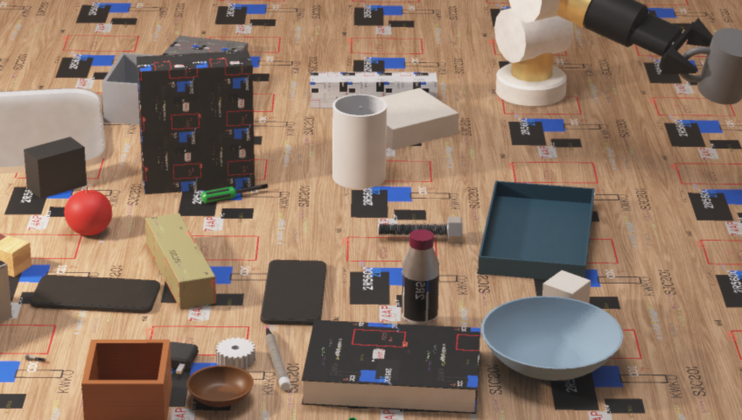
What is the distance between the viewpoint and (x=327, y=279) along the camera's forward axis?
8.098ft

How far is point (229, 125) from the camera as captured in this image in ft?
8.714

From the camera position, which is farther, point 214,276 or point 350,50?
point 350,50

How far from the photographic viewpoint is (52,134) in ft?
9.360

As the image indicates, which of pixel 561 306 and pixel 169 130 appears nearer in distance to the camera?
pixel 561 306

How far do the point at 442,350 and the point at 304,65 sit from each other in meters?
0.974

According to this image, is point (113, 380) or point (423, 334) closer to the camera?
point (113, 380)

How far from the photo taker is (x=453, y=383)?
7.162ft

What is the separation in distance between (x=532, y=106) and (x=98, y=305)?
2.895ft

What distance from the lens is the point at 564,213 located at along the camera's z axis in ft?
8.658

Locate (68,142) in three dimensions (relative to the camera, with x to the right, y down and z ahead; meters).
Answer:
(-0.433, -0.097, 2.692)

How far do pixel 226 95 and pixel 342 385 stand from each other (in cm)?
60.1

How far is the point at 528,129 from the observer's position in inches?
114.01

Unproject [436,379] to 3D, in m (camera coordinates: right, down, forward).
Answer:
(0.076, 0.197, 2.191)

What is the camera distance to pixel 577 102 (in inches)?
117.59

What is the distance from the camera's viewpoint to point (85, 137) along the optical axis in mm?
2843

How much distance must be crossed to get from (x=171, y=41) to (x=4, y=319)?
37.10 inches
